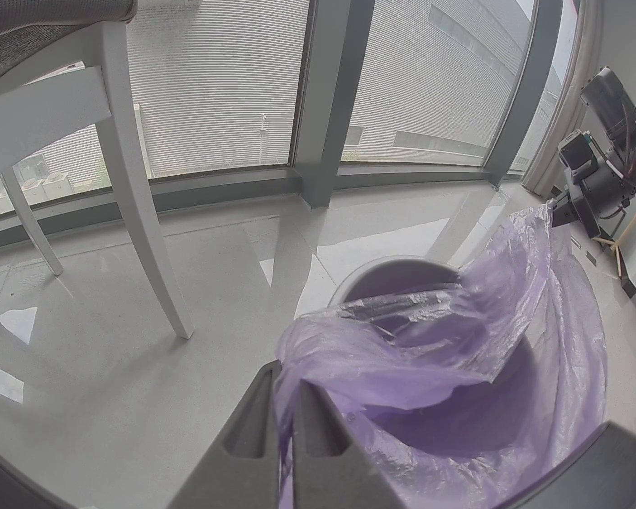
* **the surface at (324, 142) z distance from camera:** 54.7 cm
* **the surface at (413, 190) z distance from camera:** 93.7 cm
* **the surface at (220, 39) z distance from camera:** 38.5 cm
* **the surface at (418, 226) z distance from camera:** 75.0 cm
